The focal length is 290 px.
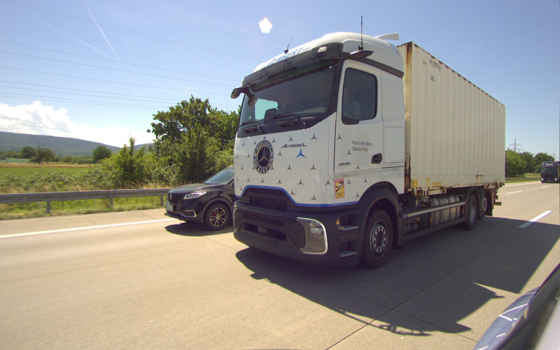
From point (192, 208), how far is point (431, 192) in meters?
5.66

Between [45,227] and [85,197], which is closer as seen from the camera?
[45,227]

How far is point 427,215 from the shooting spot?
632 centimetres

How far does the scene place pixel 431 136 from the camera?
5.85 metres

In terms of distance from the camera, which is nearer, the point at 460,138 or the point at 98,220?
the point at 460,138

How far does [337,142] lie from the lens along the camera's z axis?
4.17 m

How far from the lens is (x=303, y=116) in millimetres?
4658

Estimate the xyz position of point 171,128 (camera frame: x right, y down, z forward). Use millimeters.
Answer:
(-10873, -4287, 30002)

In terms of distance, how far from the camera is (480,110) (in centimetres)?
787

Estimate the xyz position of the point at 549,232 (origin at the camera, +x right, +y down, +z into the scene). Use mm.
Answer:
(6910, 1468, 7332)

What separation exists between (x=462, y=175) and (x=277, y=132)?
193 inches

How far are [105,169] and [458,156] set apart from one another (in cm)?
2223

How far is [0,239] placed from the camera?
242 inches

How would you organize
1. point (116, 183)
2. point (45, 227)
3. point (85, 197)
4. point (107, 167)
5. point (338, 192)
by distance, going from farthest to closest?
point (107, 167) > point (116, 183) > point (85, 197) > point (45, 227) > point (338, 192)

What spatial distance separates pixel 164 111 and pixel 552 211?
2903 cm

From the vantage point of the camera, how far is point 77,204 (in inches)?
508

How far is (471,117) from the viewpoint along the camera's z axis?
7.39 m

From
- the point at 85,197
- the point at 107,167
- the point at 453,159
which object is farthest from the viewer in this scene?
the point at 107,167

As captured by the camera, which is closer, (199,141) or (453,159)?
(453,159)

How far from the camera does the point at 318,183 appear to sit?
433 centimetres

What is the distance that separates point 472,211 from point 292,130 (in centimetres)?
587

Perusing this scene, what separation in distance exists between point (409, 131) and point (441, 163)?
1.59 m

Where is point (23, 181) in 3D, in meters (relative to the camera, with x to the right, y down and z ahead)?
(-14.76, 0.57, 16.87)
